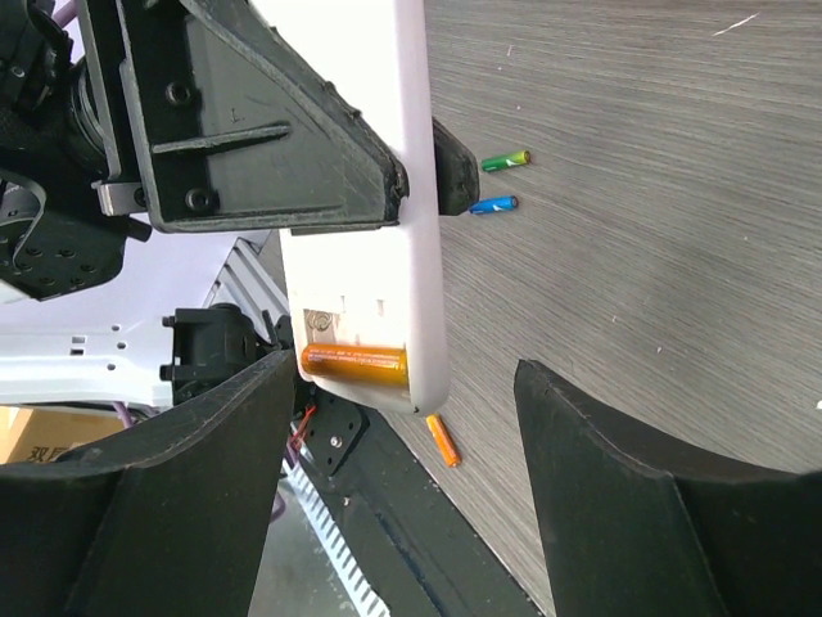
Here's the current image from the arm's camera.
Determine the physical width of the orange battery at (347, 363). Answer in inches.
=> 0.4 inches
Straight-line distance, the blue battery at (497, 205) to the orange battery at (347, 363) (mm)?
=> 290 millimetres
